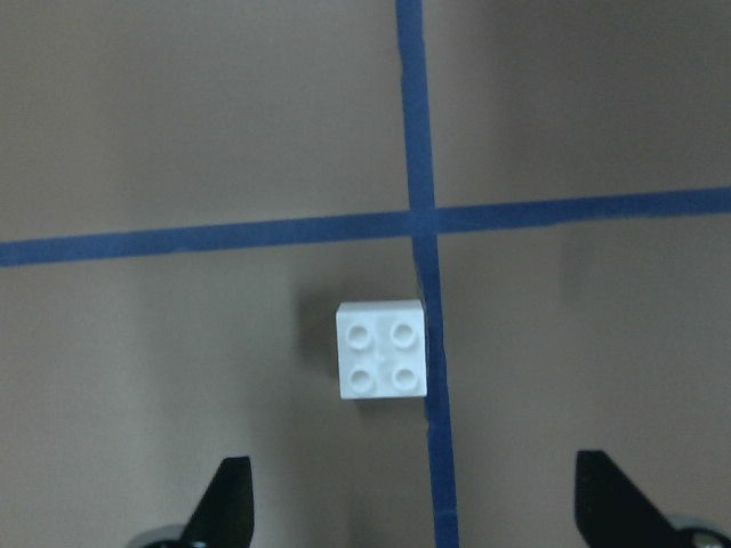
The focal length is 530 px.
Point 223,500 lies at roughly 12.0 centimetres from the camera.
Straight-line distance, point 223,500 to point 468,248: 13.0 centimetres.
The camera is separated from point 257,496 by 22.3 centimetres.
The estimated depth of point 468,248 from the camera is 20.9 centimetres.
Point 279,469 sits 22.1 centimetres from the camera.
